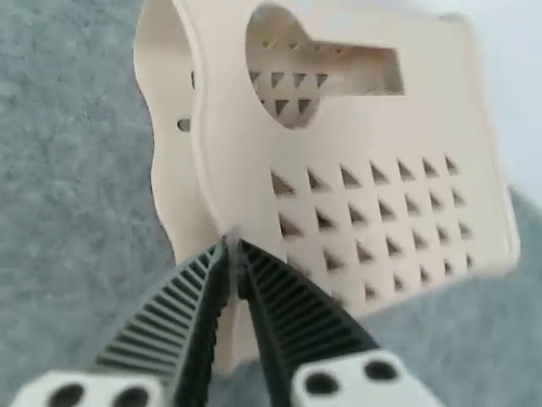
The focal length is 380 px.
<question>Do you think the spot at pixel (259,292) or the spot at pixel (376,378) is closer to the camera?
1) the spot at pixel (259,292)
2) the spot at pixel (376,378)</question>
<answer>2) the spot at pixel (376,378)</answer>
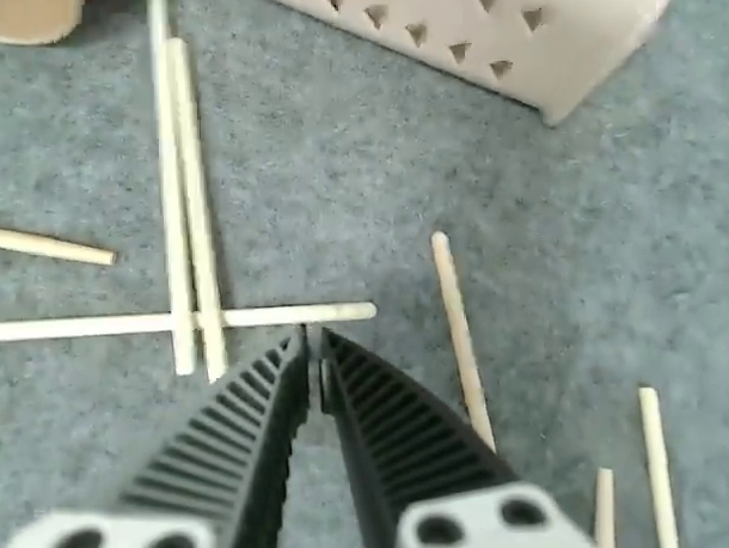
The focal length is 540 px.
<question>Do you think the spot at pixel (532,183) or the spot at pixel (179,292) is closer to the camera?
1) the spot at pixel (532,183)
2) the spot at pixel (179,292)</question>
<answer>2) the spot at pixel (179,292)</answer>
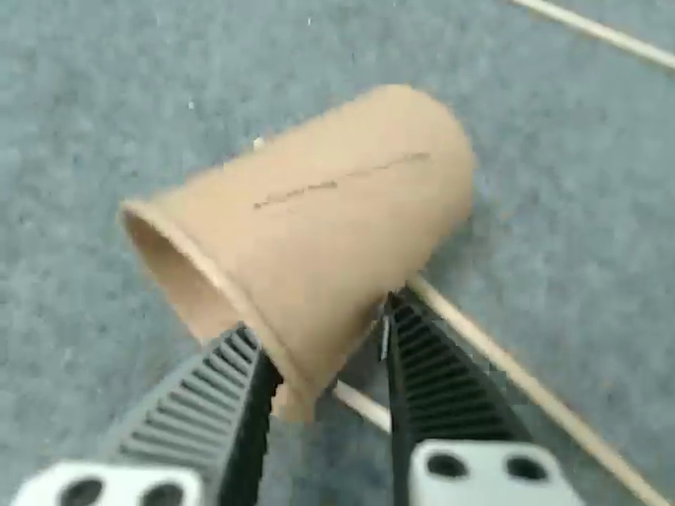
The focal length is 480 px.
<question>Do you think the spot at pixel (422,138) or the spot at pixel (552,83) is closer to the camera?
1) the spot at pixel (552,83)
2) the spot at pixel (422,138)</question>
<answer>2) the spot at pixel (422,138)</answer>
